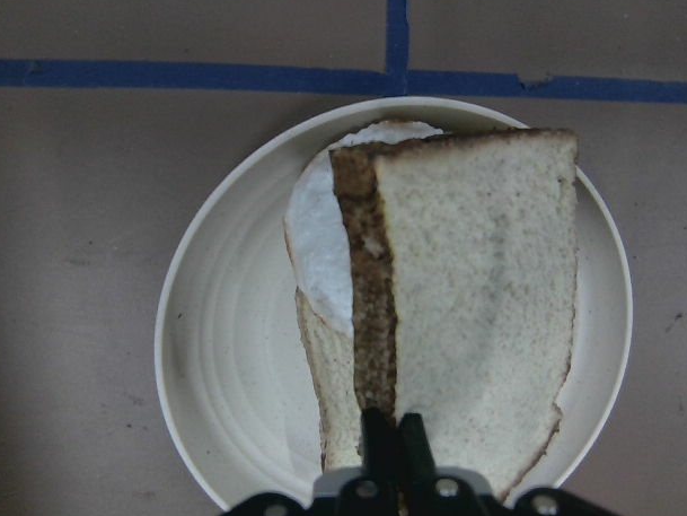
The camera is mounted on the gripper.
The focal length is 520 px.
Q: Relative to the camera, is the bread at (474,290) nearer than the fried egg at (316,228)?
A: Yes
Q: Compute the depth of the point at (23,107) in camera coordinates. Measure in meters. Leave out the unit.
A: 0.199
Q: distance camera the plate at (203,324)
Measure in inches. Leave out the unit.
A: 8.4
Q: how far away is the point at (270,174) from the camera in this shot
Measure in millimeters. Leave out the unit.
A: 200
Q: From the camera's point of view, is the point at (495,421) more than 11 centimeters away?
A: Yes
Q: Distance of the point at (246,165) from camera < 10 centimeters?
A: No
